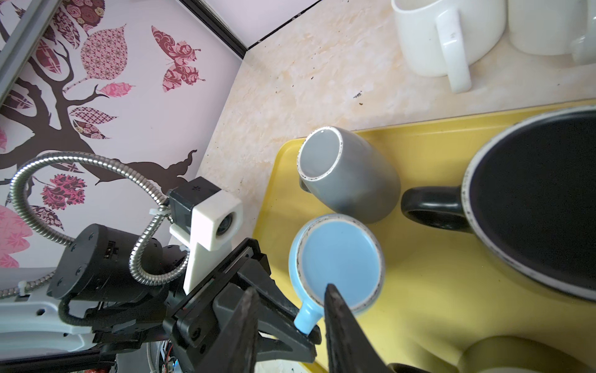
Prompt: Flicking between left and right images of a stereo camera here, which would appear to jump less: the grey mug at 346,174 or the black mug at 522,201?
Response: The grey mug

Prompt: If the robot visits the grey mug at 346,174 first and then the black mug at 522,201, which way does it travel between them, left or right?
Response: Right

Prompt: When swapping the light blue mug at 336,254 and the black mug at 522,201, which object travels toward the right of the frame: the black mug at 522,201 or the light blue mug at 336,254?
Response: The light blue mug

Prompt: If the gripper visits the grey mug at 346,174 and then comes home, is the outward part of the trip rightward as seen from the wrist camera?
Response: Yes

